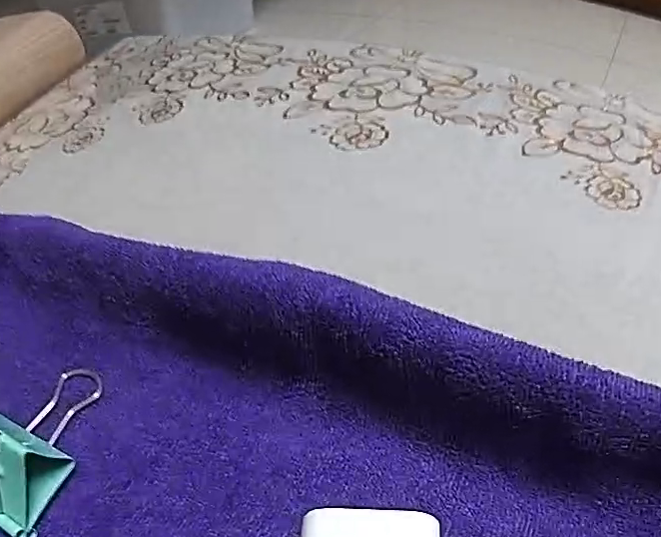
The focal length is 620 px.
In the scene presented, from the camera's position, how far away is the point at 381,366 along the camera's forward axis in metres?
0.14

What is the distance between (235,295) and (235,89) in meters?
0.20

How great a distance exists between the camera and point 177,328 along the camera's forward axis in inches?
6.70

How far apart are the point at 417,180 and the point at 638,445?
0.486 feet

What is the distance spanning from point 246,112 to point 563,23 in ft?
4.76

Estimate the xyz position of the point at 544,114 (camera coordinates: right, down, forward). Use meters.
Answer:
(0.099, -0.078, 0.278)

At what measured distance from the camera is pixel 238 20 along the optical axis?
1515 millimetres

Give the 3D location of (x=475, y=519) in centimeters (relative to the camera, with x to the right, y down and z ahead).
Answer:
(3.4, 5.8, 13.2)

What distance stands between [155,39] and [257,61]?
113 millimetres

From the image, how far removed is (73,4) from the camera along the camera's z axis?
1393mm

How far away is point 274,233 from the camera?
22.8 cm

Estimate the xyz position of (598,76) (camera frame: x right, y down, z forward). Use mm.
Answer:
(572, -458, 1238)

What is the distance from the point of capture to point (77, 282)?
0.18 metres

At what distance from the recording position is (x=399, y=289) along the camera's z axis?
199 millimetres

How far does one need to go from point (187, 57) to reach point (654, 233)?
293mm

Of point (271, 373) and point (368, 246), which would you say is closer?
point (271, 373)

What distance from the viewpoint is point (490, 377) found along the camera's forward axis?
0.13 metres

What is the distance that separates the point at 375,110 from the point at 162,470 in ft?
0.65

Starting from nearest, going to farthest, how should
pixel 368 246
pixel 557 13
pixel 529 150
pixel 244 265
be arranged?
pixel 244 265 → pixel 368 246 → pixel 529 150 → pixel 557 13

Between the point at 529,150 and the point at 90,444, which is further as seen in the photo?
the point at 529,150

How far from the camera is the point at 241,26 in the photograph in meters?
1.54

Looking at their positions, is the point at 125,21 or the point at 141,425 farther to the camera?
the point at 125,21

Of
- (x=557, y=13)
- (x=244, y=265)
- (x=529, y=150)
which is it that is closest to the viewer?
(x=244, y=265)
